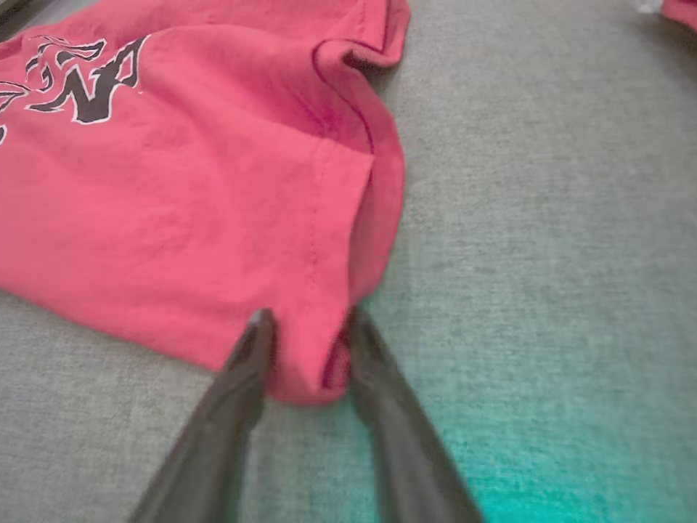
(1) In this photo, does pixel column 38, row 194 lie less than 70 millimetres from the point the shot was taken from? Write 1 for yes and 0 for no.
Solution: 0
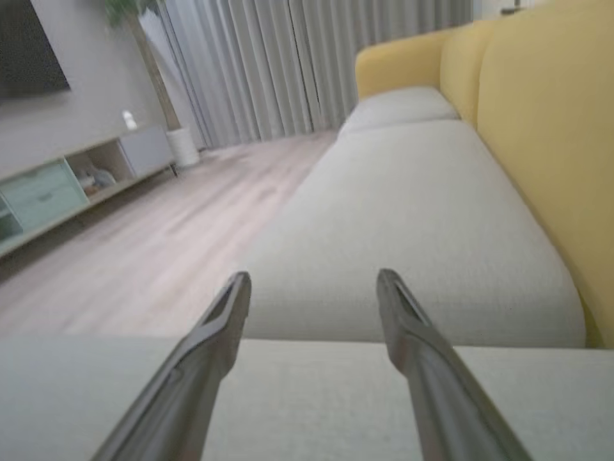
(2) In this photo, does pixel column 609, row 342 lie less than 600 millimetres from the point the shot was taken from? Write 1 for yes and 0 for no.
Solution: 1
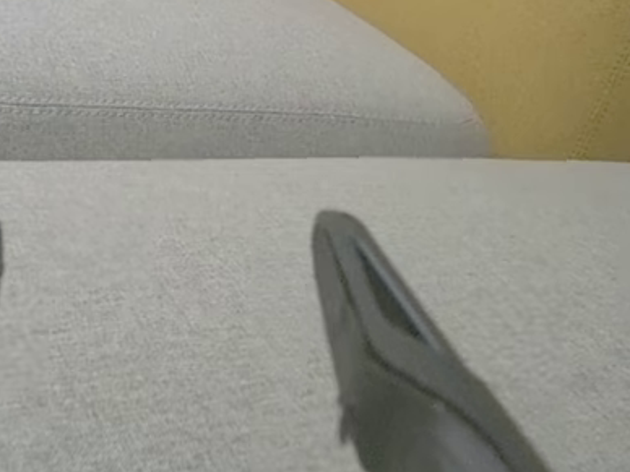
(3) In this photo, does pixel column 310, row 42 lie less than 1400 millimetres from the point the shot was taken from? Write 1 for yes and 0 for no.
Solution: 1
